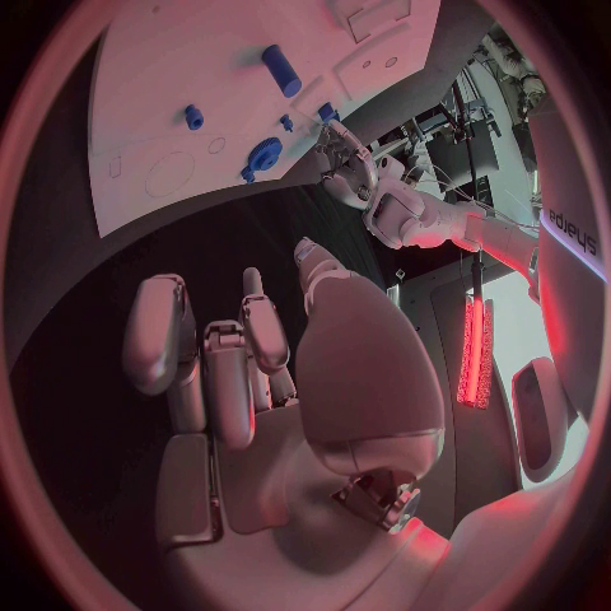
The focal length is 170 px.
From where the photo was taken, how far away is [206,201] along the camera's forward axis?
28.5cm

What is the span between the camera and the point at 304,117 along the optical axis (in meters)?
0.21

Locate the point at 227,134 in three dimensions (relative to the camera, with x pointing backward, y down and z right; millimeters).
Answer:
(-154, -164, -88)

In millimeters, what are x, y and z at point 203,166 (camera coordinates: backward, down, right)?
(-176, -147, -129)

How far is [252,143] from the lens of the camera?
0.20m

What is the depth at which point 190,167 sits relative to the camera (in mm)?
160

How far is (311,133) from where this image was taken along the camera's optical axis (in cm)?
26.4

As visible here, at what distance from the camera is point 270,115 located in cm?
16.6

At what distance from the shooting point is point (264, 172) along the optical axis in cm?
31.7

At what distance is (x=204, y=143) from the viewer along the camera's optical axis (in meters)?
0.14

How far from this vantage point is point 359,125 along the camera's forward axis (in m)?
0.34

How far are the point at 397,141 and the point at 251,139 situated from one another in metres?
1.70

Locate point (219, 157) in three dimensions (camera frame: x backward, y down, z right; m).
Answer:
(-0.183, -0.161, -0.110)

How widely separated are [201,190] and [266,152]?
0.11 metres
